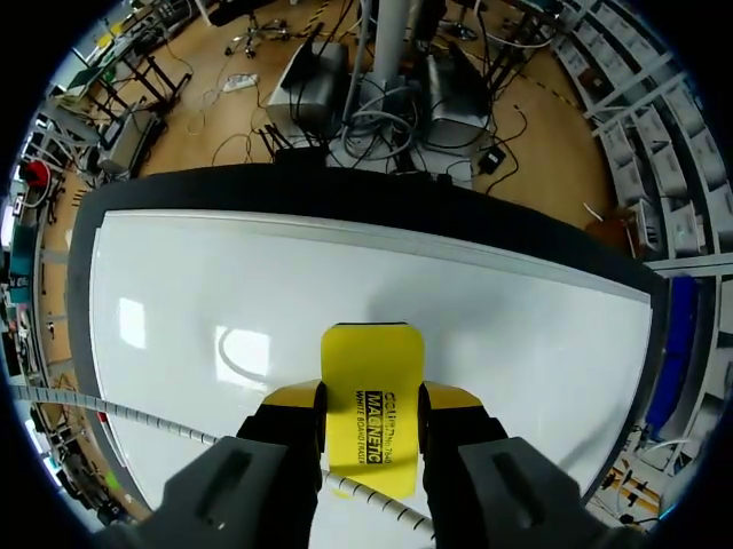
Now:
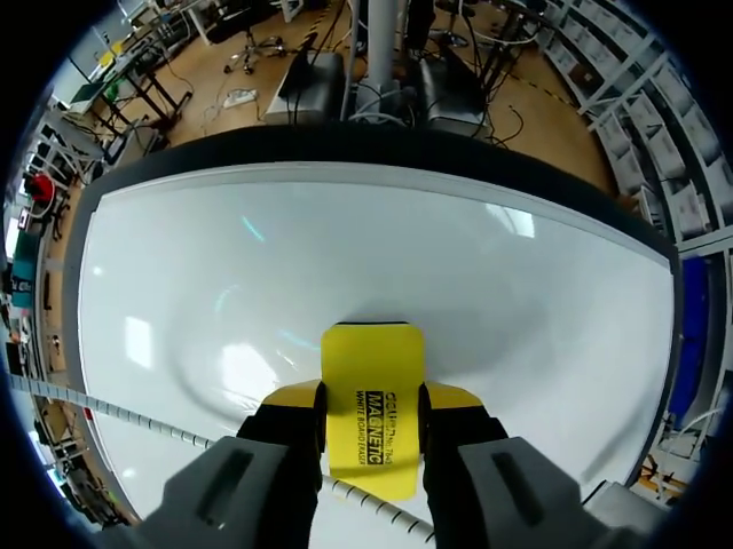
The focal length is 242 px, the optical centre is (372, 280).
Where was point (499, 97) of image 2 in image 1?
[506, 97]
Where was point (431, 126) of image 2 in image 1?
[433, 127]
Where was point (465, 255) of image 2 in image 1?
[449, 314]
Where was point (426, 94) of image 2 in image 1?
[431, 92]
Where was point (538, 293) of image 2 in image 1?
[510, 343]
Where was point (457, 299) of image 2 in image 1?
[438, 350]
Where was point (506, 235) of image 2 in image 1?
[489, 294]
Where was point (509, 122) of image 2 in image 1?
[512, 123]
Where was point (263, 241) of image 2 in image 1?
[275, 294]
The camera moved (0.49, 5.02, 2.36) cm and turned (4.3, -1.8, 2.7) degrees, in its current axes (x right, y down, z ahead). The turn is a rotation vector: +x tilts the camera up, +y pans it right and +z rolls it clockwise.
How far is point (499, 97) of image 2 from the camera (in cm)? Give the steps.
Same point in image 1: (506, 97)
Lens distortion: too large to triangulate
Depth by eye ≈ 107.6 cm
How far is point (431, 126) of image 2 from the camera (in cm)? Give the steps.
Same point in image 1: (433, 127)
Lens distortion: too large to triangulate
Depth by eye ≈ 70.8 cm
